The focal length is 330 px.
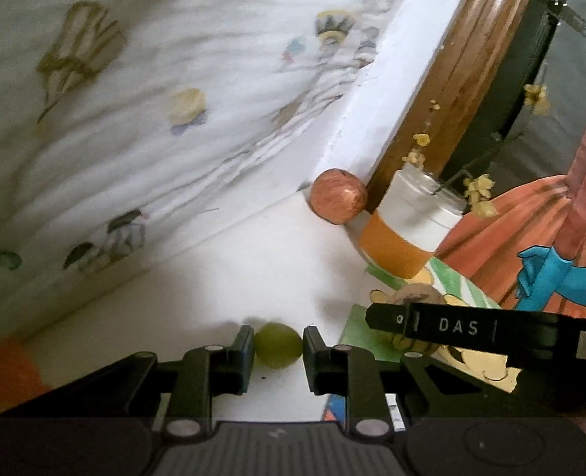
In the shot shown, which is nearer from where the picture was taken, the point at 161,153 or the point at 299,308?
the point at 161,153

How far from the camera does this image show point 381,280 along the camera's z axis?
1.015 ft

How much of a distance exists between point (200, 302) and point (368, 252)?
7.89 inches

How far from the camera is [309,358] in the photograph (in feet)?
0.39

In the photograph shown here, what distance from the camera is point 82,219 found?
3.41 inches

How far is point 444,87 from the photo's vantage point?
0.33 m

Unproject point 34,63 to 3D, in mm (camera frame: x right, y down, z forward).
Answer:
(-49, -35, 40)

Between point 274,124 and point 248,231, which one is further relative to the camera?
point 248,231

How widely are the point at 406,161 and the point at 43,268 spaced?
0.33 meters

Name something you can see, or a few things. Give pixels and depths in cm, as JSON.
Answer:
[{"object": "green fruit", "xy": [277, 345], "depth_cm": 14.4}, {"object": "white desk", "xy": [232, 268], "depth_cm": 21.8}]

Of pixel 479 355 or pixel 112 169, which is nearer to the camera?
pixel 112 169

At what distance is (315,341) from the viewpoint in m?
0.12

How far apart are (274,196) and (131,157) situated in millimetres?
226

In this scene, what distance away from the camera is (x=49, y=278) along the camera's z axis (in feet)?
0.27

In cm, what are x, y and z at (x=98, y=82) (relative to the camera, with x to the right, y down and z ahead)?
(-5.0, -4.1, 6.6)

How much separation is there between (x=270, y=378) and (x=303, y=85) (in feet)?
0.49

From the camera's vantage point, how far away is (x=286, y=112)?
0.500 ft

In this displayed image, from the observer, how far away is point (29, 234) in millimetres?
69
